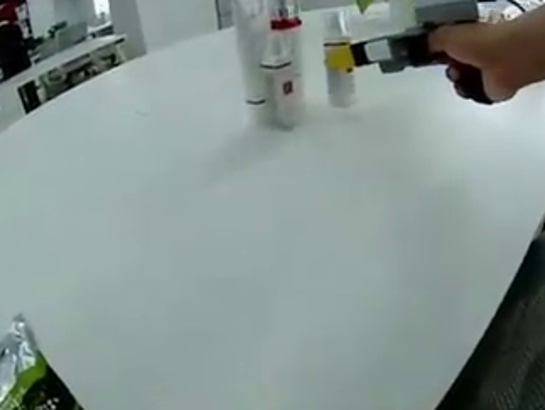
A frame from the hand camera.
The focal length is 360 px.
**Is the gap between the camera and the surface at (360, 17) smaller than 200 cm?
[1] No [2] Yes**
2

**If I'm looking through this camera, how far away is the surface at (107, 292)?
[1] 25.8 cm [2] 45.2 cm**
1

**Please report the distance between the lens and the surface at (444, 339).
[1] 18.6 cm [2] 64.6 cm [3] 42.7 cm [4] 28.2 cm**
1

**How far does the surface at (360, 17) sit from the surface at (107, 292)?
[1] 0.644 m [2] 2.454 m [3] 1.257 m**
3

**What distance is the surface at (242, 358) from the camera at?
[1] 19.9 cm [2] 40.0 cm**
1

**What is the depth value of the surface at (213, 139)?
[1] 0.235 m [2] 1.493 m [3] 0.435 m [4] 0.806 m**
3

